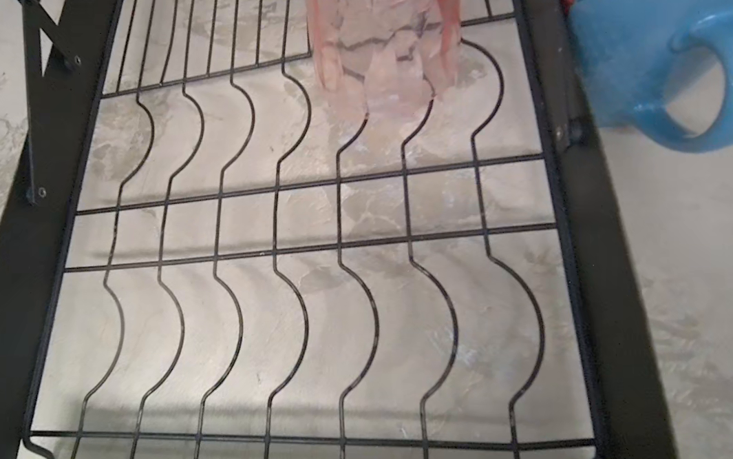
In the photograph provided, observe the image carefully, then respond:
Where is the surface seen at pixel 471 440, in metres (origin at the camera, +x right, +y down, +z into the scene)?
(0.046, 0.091, 0.225)

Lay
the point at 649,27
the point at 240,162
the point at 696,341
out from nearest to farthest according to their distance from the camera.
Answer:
the point at 649,27, the point at 696,341, the point at 240,162

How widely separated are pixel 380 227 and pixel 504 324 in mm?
76

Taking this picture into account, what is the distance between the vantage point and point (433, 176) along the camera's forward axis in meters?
0.273

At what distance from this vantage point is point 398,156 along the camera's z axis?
0.279 m

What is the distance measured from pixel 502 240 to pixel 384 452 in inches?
4.54

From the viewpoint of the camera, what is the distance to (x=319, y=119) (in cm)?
29.8

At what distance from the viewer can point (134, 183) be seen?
0.301 m

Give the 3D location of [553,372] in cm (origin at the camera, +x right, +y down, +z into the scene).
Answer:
(8.3, 6.2, 23.6)

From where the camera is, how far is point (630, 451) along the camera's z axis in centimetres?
19.5

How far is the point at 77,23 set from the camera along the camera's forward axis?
11.48 inches

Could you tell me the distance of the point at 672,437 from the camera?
0.173 m

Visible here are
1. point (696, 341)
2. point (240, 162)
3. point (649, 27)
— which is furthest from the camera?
point (240, 162)

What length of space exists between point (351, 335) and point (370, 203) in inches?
2.77

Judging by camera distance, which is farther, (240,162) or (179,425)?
(240,162)

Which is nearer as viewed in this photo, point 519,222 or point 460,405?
point 460,405

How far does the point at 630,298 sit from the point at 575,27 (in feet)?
0.379

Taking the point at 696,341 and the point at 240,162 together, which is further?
the point at 240,162

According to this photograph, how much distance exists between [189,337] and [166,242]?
63 millimetres

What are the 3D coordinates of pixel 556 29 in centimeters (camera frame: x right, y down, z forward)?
(8.1, -8.3, 23.9)

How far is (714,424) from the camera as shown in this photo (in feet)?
0.751

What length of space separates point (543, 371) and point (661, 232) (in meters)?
0.088

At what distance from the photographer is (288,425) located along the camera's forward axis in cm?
23.0
